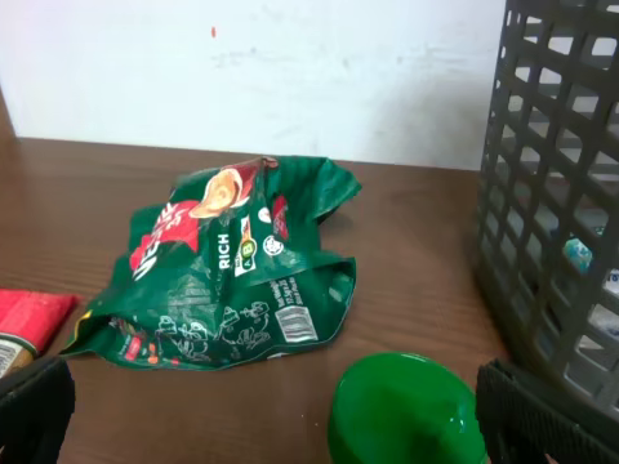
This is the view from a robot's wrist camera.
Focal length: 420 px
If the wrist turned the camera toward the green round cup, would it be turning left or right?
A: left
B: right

B

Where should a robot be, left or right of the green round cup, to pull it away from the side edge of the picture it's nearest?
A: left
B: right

A

